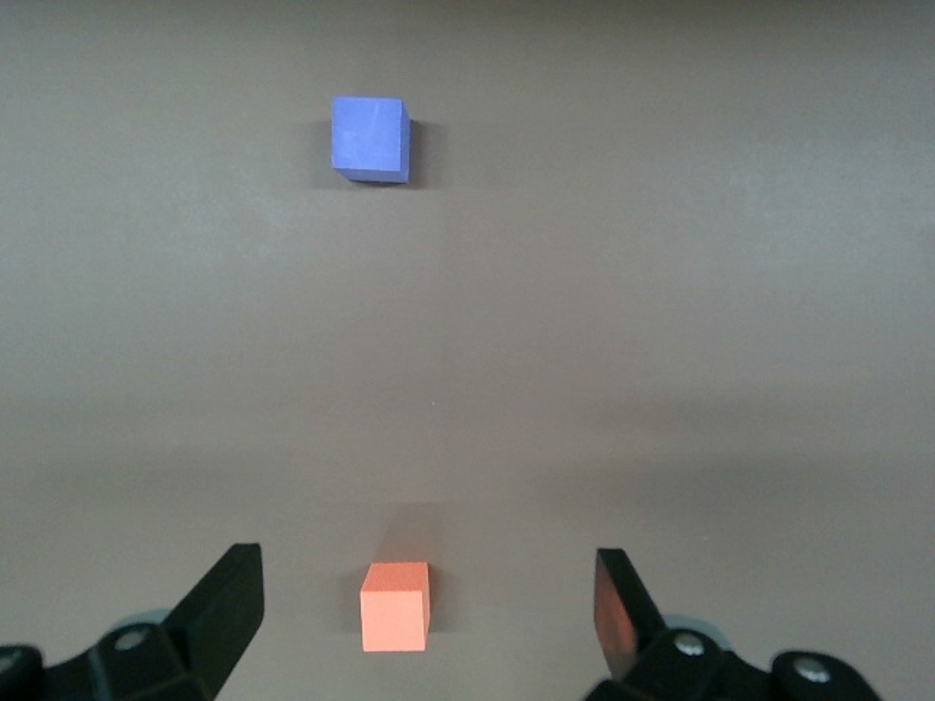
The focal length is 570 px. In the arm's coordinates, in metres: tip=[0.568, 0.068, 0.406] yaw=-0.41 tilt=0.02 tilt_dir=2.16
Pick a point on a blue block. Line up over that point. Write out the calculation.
Blue block: pixel (368, 124)
Going straight down, the gripper lands at: (463, 370)
Error right in the picture ≈ -0.076 m
Error up in the picture ≈ 0.219 m
Picture right, in the arm's axes = (cos(yaw), sin(yaw)) = (cos(-0.41), sin(-0.41)) = (0.917, -0.399)
Picture up, in the arm's axes = (-sin(yaw), cos(yaw)) = (0.399, 0.917)
Move = error right × picture right + error up × picture up = -0.076 × (0.917, -0.399) + 0.219 × (0.399, 0.917) = (0.018, 0.231) m
Target = tip + move = (0.568, 0.068) + (0.018, 0.231) = (0.586, 0.299) m
Length of the move = √(0.018² + 0.231²) = 0.232 m
Lined up already (within 0.02 m)? 0.232 ≥ 0.02, so no
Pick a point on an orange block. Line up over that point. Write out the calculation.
Orange block: pixel (395, 592)
Going straight down, the gripper lands at: (463, 370)
Error right in the picture ≈ -0.068 m
Error up in the picture ≈ -0.208 m
Picture right, in the arm's axes = (cos(yaw), sin(yaw)) = (cos(-0.41), sin(-0.41)) = (0.917, -0.399)
Picture up, in the arm's axes = (-sin(yaw), cos(yaw)) = (0.399, 0.917)
Move = error right × picture right + error up × picture up = -0.068 × (0.917, -0.399) + (-0.208) × (0.399, 0.917) = (-0.145, -0.164) m
Target = tip + move = (0.568, 0.068) + (-0.145, -0.164) = (0.423, -0.096) m
Length of the move = √((-0.145)² + (-0.164)²) = 0.219 m
Lined up already (within 0.02 m)? 0.219 ≥ 0.02, so no
